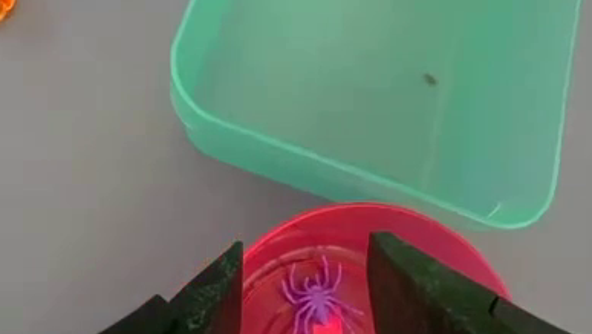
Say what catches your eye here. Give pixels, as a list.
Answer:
- pink bowl (436, 245)

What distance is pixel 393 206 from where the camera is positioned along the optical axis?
0.17m

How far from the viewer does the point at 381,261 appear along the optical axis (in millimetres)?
94

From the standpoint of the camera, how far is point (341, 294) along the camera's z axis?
0.20 meters

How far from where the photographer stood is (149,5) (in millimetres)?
205

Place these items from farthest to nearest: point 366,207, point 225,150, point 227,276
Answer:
1. point 225,150
2. point 366,207
3. point 227,276

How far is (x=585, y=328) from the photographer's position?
0.24 m

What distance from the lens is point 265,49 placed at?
21.8 cm

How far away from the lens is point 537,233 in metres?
0.24

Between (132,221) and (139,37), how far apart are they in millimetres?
76

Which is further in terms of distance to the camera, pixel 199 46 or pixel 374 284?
pixel 199 46

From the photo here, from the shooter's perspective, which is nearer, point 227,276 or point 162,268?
point 227,276

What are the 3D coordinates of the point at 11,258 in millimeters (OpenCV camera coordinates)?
(-104, 33, 171)

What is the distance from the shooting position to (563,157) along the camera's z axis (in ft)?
0.85

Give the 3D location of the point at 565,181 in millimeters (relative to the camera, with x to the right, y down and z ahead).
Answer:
(131, 7, 255)

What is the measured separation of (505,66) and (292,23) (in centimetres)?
9.2

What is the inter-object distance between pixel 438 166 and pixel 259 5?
108 mm

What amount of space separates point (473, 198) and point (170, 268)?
12.3 centimetres
